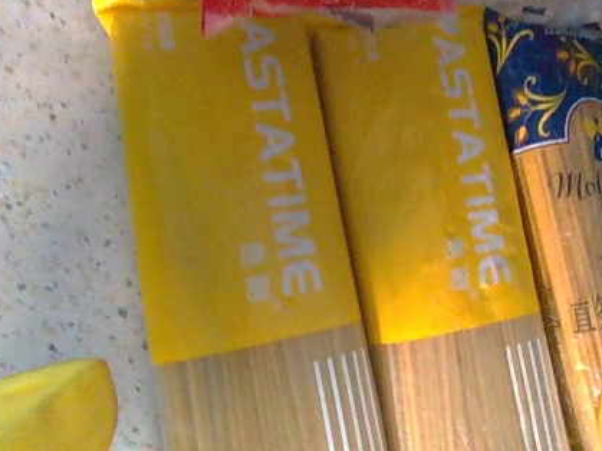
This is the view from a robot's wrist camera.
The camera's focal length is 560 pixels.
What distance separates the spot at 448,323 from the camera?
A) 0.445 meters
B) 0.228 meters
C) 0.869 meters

B) 0.228 meters

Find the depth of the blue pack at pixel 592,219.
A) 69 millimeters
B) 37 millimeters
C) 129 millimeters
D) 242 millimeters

D) 242 millimeters

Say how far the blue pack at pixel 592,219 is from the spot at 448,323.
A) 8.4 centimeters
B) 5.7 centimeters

A) 8.4 centimeters

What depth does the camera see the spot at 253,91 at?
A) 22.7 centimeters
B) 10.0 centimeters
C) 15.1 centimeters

A) 22.7 centimeters

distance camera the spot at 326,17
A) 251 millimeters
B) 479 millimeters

A) 251 millimeters

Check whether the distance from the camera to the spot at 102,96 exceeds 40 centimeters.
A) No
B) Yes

A) No

